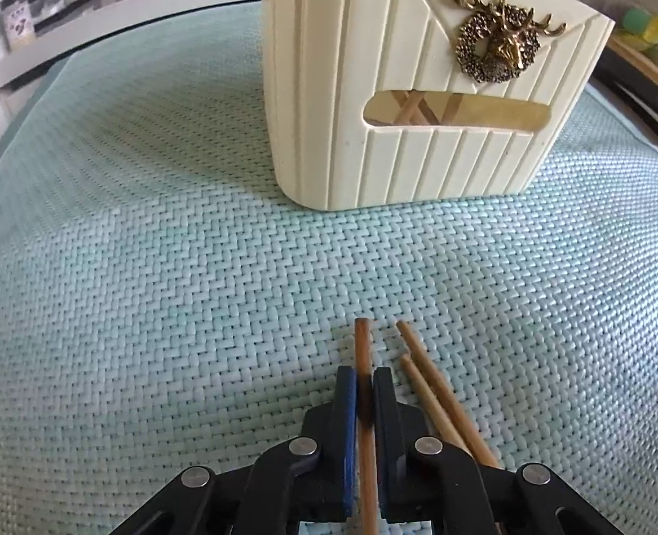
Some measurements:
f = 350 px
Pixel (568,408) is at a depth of 11.8 centimetres.
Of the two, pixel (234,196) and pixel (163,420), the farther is pixel (234,196).
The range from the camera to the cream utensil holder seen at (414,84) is 12.3 centimetres.
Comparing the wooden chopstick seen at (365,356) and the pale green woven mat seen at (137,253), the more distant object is the pale green woven mat.
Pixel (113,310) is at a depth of 13.9 centimetres.
